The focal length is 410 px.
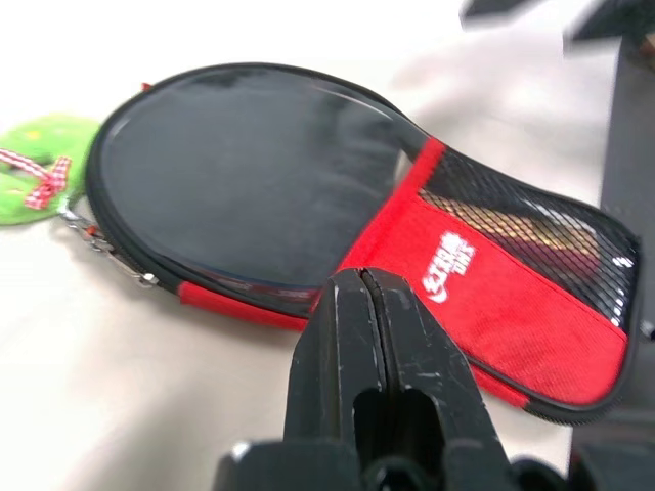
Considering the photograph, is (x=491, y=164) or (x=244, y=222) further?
(x=491, y=164)

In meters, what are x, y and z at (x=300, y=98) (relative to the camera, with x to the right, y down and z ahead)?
(-0.015, -0.089, 0.235)

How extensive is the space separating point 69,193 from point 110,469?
11.8 cm

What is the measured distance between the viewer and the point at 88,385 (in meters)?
0.13

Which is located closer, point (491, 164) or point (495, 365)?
point (495, 365)

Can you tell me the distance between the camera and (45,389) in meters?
0.13

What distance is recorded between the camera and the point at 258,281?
0.529 ft

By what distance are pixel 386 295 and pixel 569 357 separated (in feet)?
0.40

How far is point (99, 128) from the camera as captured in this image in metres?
0.20

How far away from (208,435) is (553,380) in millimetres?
126

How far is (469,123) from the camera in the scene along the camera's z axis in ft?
0.91

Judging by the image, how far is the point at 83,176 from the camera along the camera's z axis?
18.1 centimetres

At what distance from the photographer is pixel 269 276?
164 millimetres

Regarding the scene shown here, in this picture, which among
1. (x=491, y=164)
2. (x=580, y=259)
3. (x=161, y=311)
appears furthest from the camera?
(x=491, y=164)

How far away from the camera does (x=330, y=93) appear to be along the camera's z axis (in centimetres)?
24.4

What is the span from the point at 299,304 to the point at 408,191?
0.08m

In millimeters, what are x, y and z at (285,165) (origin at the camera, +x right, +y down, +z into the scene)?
(-21, -44, 206)
